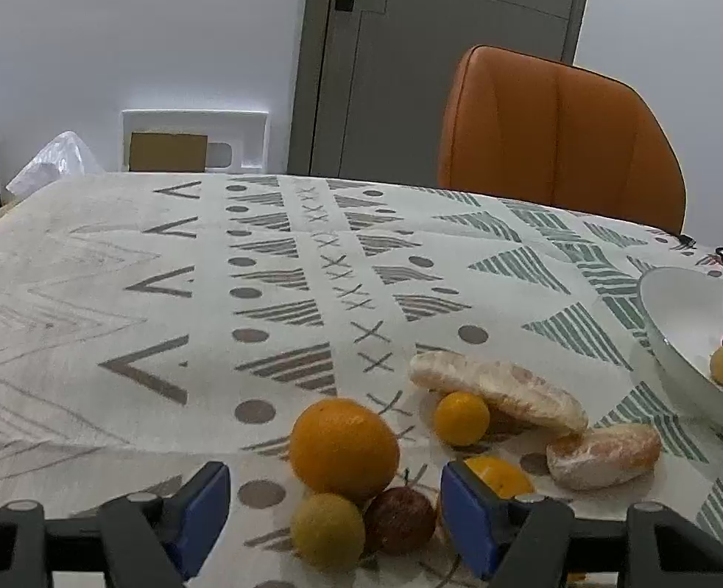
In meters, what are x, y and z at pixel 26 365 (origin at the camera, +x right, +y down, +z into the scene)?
(-0.162, 0.032, 0.229)

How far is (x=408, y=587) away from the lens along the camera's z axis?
0.561ft

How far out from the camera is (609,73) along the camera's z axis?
4.738ft

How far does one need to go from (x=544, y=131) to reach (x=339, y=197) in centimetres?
46.6

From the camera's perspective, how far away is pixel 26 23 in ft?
4.269

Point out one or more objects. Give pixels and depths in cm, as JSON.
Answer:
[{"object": "plate", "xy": [690, 308], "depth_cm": 36.4}]

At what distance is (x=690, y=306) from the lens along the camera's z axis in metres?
0.365

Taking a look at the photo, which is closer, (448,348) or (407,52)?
(448,348)

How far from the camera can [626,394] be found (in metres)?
0.288

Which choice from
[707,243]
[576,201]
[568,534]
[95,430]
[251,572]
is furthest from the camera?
[707,243]

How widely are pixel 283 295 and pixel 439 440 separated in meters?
0.130

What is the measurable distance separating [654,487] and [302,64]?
5.122 ft

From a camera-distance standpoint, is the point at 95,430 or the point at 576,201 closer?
the point at 95,430

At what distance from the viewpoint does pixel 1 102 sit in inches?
55.15

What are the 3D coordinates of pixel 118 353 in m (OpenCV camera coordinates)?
(-0.118, 0.027, 0.247)

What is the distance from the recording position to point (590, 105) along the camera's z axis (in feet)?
2.656

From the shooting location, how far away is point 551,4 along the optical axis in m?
1.530

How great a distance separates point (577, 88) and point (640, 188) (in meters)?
0.195
